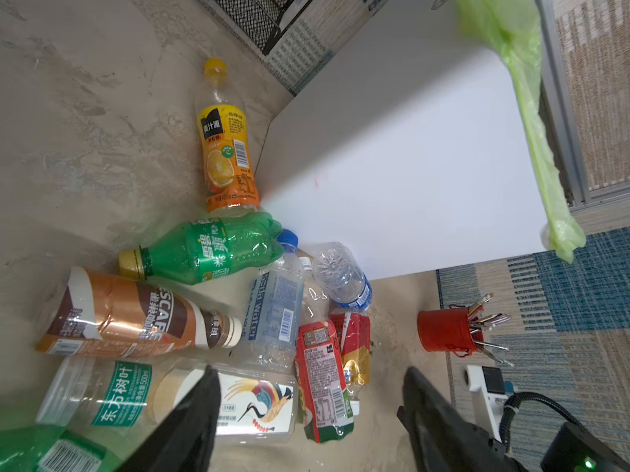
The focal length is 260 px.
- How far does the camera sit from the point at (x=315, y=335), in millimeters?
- About 342 mm.
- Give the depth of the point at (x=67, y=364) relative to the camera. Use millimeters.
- About 185 mm.
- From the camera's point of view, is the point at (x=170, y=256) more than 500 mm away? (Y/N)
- N.
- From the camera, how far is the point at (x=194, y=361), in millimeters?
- About 231 mm.
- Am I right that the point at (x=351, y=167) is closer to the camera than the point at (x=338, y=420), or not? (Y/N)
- Y.
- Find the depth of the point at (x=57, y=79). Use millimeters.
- About 255 mm.
